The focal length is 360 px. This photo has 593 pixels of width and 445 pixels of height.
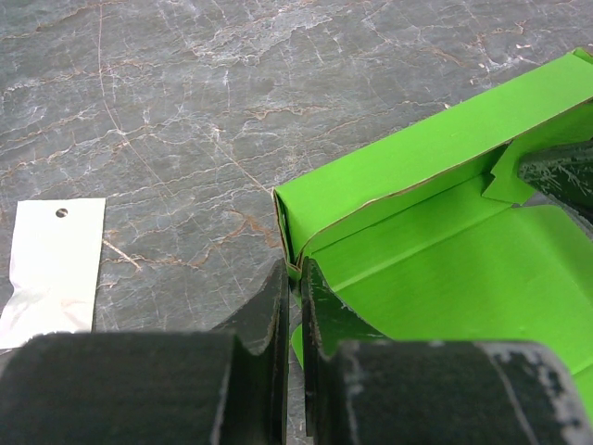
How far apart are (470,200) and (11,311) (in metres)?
0.244

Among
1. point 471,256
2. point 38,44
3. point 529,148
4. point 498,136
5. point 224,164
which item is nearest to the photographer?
point 498,136

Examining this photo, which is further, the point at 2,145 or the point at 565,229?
the point at 2,145

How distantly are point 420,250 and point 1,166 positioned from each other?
245 mm

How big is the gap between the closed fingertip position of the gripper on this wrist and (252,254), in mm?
48

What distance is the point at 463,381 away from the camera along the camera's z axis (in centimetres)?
3.2

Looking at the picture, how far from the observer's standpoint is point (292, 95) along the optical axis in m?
0.226

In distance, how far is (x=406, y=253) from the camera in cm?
18.7

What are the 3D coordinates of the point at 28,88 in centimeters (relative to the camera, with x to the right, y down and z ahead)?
(-17.7, -8.7, 23.2)

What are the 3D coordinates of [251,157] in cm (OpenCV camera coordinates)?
(-2.9, -3.8, 21.1)

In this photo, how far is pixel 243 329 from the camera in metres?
0.082

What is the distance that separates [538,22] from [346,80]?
0.141 m

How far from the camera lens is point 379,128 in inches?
8.53

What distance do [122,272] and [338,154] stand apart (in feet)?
0.440

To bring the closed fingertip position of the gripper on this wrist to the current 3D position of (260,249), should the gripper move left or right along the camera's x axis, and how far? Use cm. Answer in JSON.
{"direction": "left", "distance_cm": 1.9}

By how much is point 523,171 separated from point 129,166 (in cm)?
20.6

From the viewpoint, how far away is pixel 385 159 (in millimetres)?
124

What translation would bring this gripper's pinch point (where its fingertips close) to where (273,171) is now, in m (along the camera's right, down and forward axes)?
(-0.014, -0.049, 0.059)

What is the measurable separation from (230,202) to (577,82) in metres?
0.161

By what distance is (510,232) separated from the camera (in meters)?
0.189

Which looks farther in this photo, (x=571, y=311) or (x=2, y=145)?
(x=2, y=145)

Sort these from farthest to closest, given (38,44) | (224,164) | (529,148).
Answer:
(38,44) → (224,164) → (529,148)

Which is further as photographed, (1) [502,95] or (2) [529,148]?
(2) [529,148]

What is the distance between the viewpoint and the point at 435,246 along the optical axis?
188mm

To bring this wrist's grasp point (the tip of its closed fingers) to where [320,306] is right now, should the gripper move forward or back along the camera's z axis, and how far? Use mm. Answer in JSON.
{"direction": "back", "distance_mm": 51}

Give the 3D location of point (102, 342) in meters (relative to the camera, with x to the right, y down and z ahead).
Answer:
(-0.019, 0.011, 0.034)

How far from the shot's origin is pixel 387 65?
0.766 feet
